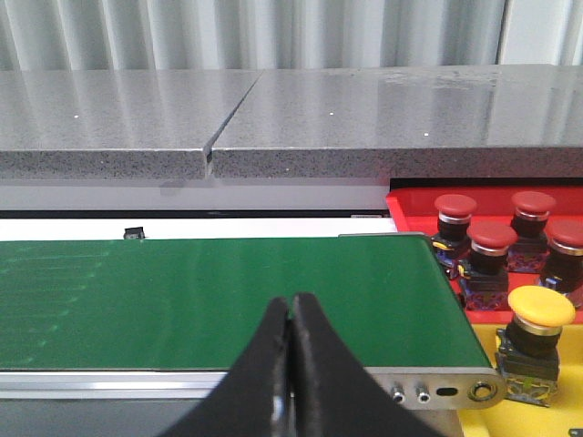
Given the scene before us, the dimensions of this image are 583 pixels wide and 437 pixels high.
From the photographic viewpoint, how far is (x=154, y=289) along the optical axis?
1.071 ft

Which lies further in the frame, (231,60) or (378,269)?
(231,60)

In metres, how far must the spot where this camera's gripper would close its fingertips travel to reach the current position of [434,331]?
0.191

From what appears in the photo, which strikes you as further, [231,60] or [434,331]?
[231,60]

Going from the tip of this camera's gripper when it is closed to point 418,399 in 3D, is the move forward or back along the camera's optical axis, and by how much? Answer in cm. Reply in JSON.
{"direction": "forward", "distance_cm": 13.5}

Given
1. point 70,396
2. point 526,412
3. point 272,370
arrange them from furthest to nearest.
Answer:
point 526,412
point 70,396
point 272,370

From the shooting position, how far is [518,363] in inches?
11.76

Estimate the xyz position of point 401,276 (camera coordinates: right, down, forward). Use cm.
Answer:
(8.4, 5.1, 33.4)

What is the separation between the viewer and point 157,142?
0.558 meters

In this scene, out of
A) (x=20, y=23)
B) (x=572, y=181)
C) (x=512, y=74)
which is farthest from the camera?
(x=20, y=23)

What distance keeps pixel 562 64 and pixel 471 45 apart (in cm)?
20.6

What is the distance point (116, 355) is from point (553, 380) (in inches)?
10.92

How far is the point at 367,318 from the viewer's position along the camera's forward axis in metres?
0.293

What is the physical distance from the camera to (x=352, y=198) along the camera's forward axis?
569 mm

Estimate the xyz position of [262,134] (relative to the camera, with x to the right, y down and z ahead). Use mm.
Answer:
(-34, -95, 581)

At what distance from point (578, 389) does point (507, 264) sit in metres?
0.149

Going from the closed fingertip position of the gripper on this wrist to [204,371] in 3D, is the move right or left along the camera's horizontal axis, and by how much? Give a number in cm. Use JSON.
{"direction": "left", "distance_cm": 5.1}

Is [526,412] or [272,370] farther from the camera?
[526,412]

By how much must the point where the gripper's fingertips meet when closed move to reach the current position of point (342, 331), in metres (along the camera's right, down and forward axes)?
(0.031, 0.046, 0.166)

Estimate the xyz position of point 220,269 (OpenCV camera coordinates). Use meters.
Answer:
(-0.052, 0.048, 0.347)

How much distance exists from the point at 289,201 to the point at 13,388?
0.370m

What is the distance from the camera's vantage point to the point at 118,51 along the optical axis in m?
1.064

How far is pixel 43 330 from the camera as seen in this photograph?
29.0 centimetres

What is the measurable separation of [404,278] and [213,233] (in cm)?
27.9

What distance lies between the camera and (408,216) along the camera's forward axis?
0.565 m

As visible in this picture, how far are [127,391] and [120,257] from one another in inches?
5.25

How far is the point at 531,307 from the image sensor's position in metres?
0.286
